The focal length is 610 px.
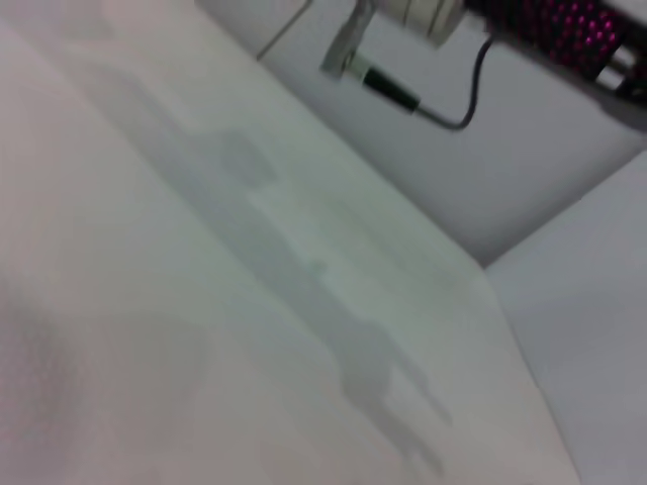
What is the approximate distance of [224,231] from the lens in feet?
1.107

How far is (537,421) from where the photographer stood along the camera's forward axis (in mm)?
543

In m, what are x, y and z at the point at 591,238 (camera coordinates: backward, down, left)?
(-0.658, -0.007, -0.279)

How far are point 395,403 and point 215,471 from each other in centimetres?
16.4

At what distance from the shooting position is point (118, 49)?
0.372m

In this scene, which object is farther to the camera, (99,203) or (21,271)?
(99,203)

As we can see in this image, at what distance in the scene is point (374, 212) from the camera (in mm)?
567

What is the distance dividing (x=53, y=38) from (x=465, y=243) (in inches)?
21.75

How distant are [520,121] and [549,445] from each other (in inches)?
13.40

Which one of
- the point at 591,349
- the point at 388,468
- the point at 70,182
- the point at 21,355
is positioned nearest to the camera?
the point at 21,355

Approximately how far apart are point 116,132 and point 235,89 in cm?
18.4

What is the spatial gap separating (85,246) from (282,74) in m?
0.395

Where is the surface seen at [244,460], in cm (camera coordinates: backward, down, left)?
(-24.3, 8.5, 3.4)

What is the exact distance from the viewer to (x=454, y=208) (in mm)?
742

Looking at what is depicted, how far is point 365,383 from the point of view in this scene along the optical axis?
356mm

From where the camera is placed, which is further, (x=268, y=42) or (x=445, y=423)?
(x=268, y=42)

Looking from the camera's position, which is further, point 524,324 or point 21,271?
point 524,324

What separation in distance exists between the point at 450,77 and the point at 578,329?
0.932 ft

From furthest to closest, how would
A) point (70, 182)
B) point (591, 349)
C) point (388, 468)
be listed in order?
1. point (591, 349)
2. point (388, 468)
3. point (70, 182)

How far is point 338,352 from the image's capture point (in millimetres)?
353

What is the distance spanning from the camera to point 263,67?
0.580 meters

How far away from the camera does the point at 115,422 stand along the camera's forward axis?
0.682 feet

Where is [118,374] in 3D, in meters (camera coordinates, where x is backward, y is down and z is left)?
(-0.221, 0.046, 0.076)
